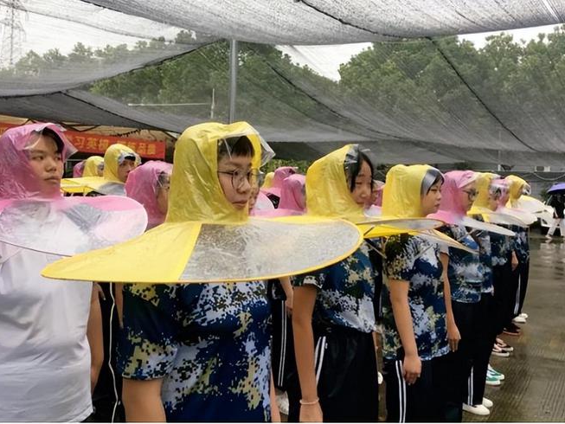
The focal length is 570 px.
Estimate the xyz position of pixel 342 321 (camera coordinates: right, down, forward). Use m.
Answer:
(0.23, 0.42, 2.19)

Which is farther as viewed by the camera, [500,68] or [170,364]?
[500,68]

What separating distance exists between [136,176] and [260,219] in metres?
1.94

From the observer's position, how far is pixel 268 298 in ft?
5.28

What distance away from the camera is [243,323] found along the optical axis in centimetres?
145

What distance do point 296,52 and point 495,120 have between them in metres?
2.44

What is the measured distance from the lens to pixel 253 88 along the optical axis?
599cm

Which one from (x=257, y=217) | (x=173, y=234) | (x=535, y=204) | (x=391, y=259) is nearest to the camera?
(x=173, y=234)

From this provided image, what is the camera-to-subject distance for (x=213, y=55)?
547 centimetres

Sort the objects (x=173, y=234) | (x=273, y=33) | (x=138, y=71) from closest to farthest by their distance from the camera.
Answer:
(x=173, y=234) → (x=273, y=33) → (x=138, y=71)

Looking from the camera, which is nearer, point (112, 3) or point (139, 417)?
point (139, 417)

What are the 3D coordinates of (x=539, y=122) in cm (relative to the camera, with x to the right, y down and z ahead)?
(283, -99, 629)

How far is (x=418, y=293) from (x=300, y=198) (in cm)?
187

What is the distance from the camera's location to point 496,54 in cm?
512

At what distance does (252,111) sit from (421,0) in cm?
284

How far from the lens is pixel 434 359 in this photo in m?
2.80

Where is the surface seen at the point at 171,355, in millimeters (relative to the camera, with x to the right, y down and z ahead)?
(-268, 346, 1382)

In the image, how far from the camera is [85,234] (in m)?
1.81

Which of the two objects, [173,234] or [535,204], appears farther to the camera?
[535,204]

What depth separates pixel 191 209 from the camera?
4.84 feet

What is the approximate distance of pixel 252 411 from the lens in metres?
1.51

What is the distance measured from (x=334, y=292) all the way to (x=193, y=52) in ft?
12.6

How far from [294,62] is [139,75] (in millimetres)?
1541
